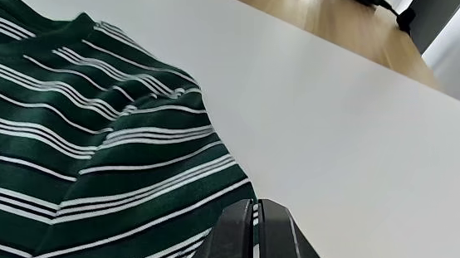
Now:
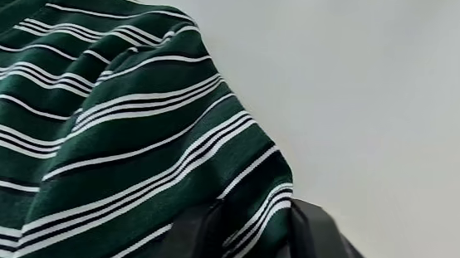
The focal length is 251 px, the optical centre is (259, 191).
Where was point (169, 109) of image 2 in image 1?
[174, 141]
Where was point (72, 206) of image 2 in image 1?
[98, 195]
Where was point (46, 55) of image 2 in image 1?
[80, 82]
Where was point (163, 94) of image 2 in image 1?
[171, 131]
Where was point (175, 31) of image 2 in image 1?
[185, 90]
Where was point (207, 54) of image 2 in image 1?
[204, 109]
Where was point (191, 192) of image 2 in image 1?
[182, 203]
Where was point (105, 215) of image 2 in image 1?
[120, 205]
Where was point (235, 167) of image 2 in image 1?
[215, 191]
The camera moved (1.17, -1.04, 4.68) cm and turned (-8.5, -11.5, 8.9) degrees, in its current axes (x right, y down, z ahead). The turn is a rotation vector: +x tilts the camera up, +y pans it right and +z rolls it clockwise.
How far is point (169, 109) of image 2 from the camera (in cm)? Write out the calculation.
Match in image 1: (174, 141)
Lens distortion: small
With the camera's turn undone = (174, 141) rotated by (8.5, 11.5, -8.9) degrees = (216, 114)
Disparity in x = 216 − 169 = 47 px
Pixels from centre = 216 − 259 = -43 px
Depth = (focal length × move right − pixels from centre × move ahead) ÷ disparity = (251 × 1.17 − (-43) × 4.68) ÷ 47 = (293.67 − (-201.24)) ÷ 47 = 494.91 ÷ 47 = 10.5 cm
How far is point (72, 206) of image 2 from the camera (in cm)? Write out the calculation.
Match in image 1: (98, 195)
Lens distortion: small
With the camera's turn undone = (98, 195) rotated by (8.5, 11.5, -8.9) degrees = (161, 178)
Disparity in x = 161 − 72 = 89 px
Pixels from centre = 161 − 259 = -98 px
Depth = (focal length × move right − pixels from centre × move ahead) ÷ disparity = (251 × 1.17 − (-98) × 4.68) ÷ 89 = (293.67 − (-458.64)) ÷ 89 = 752.31 ÷ 89 = 8.5 cm
